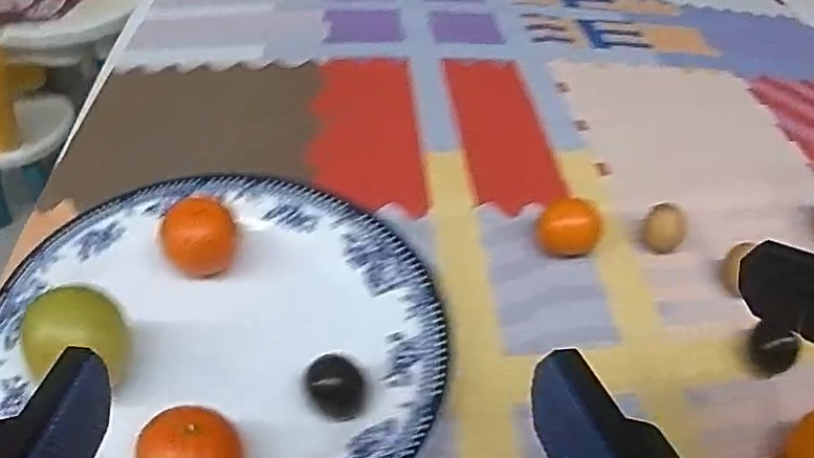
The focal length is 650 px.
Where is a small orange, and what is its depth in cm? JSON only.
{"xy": [197, 233], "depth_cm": 30.0}
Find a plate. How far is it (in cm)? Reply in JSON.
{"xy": [319, 280], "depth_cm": 31.2}
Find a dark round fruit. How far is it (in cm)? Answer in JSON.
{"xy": [336, 384], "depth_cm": 24.7}
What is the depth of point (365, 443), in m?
0.238
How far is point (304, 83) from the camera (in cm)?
46.7
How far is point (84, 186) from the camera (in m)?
0.379
